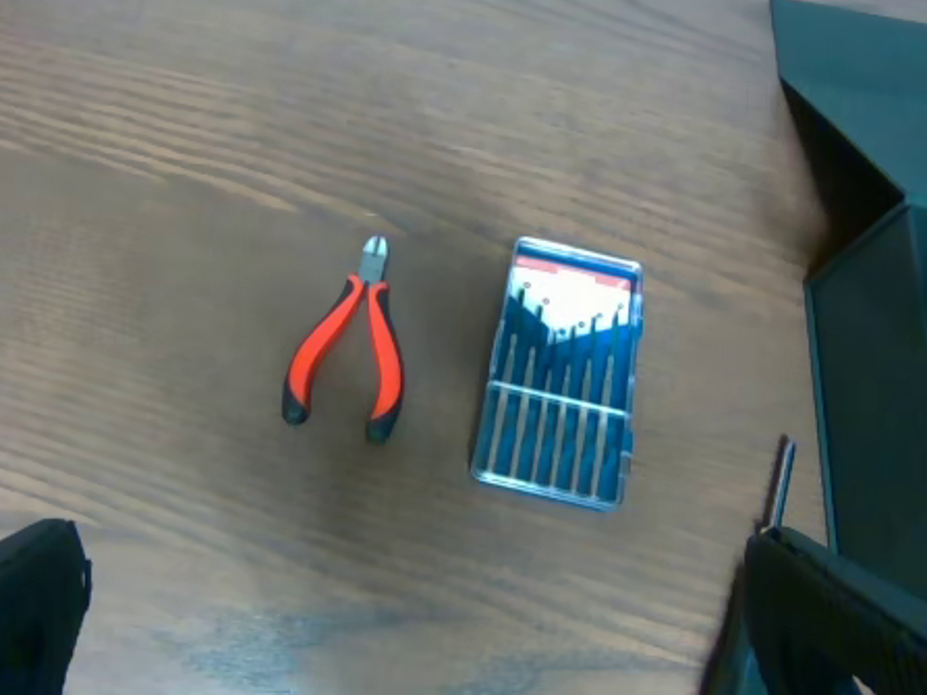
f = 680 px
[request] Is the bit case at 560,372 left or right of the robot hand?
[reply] right
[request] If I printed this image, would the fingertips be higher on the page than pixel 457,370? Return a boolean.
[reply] false
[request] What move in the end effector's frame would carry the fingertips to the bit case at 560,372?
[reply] 7.1 cm right, 9.7 cm down, 21.8 cm forward
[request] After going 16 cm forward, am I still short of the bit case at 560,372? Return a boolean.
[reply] true
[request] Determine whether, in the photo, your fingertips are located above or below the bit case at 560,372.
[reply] below
